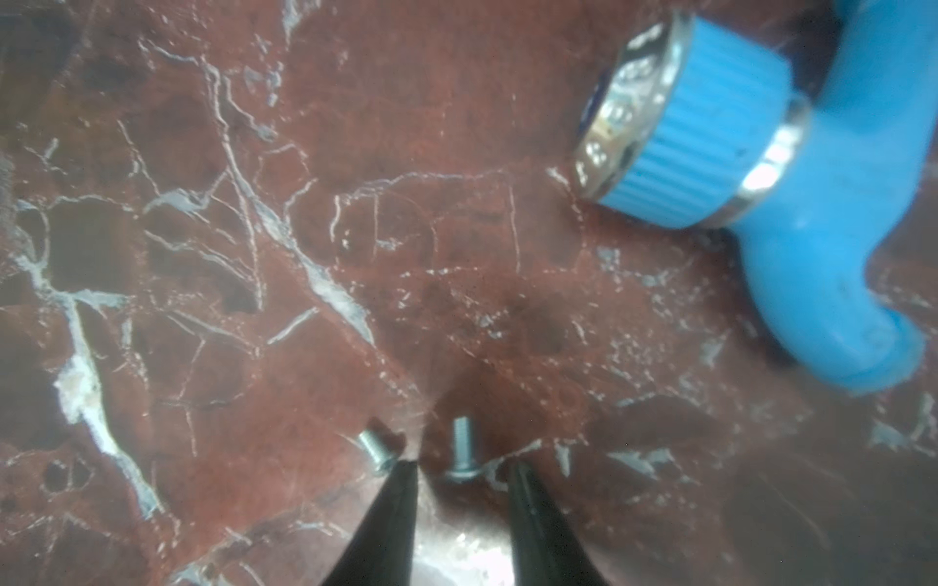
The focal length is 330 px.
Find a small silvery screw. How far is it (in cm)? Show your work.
Location: (464, 470)
Endpoints: (462, 482), (470, 421)
Size in the image = sqrt((470 - 462)^2 + (482 - 421)^2) = 62 px
True size: about 1.8 cm
Depth = focal length * true size / size in the image = 330 * 1.8 / 62 = 9.6 cm
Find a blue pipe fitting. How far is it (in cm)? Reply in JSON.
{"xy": [705, 145], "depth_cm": 6.2}
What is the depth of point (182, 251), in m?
0.122
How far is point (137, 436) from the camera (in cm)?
12.3
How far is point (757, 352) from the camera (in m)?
0.091
